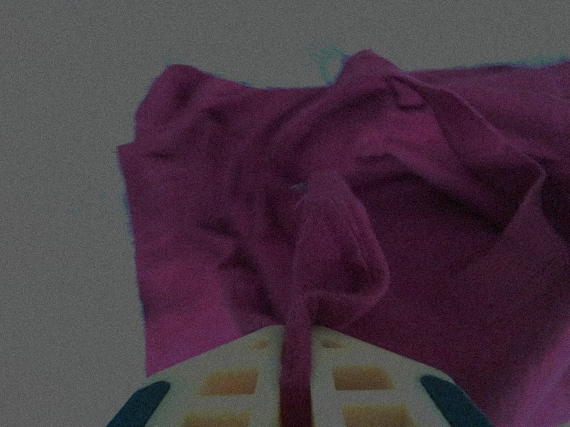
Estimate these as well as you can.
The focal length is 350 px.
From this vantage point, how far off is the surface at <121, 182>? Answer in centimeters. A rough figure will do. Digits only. 23
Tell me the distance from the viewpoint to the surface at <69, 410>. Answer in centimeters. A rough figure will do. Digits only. 20
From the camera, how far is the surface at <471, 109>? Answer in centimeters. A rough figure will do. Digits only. 20
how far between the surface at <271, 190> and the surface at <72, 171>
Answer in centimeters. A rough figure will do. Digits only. 13
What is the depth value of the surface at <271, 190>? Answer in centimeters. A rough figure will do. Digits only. 21
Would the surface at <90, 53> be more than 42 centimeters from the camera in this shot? no
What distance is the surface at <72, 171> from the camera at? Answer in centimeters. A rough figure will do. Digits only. 23
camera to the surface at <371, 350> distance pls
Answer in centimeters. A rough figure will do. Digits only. 7
